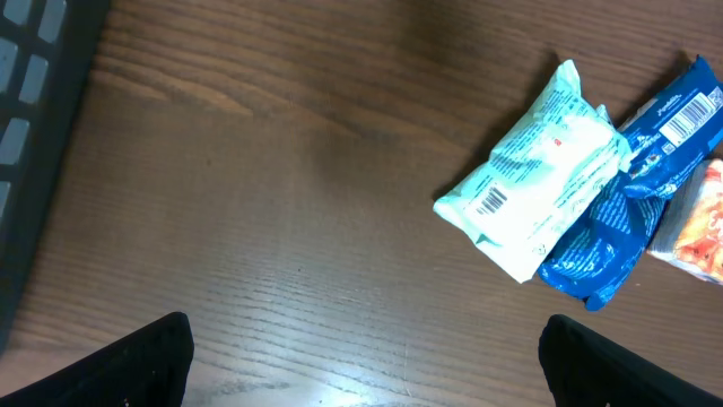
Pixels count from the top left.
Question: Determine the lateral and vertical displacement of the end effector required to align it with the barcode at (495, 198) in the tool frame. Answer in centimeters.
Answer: Right 8.6 cm; down 3.0 cm

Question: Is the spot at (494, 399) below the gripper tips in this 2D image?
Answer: Yes

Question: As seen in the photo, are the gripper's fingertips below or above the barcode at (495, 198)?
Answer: Below

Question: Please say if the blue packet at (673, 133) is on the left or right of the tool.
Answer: Right

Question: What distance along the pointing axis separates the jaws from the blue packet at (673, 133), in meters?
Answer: 0.165 m

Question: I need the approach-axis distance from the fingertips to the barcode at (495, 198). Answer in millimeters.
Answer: 147 mm

